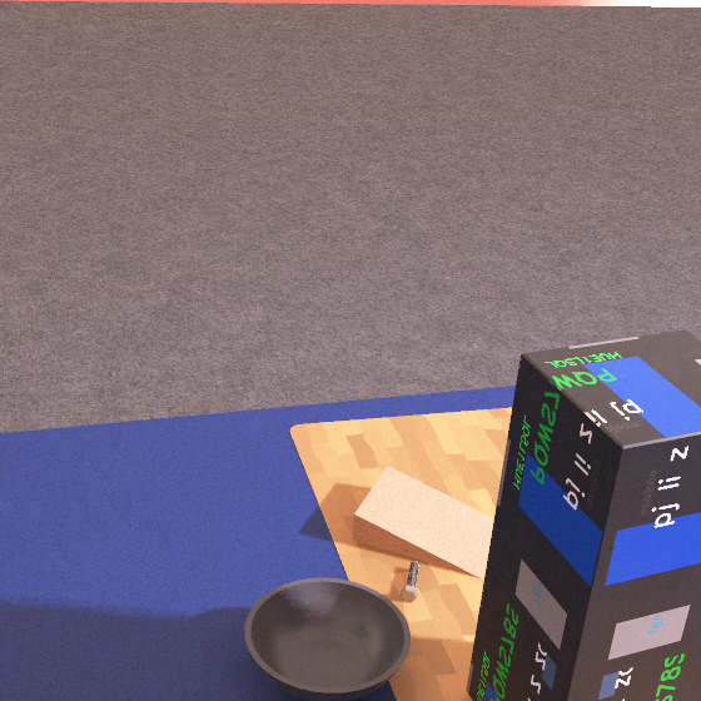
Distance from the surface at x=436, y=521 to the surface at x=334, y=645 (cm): 11.6
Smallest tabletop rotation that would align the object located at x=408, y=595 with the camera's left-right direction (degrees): 80
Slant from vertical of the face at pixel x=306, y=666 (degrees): 90
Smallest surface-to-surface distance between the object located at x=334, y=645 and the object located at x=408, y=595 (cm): 3.2
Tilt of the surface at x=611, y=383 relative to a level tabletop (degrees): 0
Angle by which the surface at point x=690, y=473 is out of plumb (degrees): 0
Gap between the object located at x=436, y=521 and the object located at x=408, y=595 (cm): 0.9
